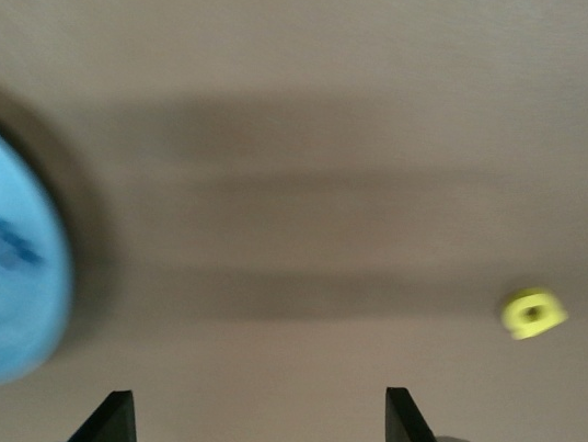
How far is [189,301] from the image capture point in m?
0.258

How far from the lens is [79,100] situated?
0.222m

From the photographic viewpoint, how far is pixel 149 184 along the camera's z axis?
0.769ft

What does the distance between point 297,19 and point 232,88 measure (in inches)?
1.73

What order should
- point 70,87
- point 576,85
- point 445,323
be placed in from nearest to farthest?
1. point 576,85
2. point 70,87
3. point 445,323

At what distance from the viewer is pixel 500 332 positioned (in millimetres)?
242

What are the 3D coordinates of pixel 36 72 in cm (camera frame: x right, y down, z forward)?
(-13.4, -7.7, 22.0)

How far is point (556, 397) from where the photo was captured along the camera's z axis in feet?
0.827

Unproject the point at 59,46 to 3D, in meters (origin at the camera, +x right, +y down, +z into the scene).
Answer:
(-0.118, -0.088, 0.214)

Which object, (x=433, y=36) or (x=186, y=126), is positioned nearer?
(x=433, y=36)

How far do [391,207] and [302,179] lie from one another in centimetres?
4.9

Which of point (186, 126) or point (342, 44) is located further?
point (186, 126)

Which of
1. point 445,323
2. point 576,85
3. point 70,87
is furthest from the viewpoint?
point 445,323

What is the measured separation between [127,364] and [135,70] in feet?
0.620

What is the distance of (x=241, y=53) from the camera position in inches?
8.08

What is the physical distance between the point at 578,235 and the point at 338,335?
13.9cm

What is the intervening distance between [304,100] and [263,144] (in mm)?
30

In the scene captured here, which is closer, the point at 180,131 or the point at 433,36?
the point at 433,36

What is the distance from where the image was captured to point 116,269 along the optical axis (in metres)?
0.257

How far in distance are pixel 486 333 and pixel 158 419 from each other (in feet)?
0.753

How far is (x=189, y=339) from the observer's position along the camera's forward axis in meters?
0.269

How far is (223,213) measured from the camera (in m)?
0.236

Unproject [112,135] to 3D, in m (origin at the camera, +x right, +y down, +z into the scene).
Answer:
(-0.097, -0.046, 0.227)
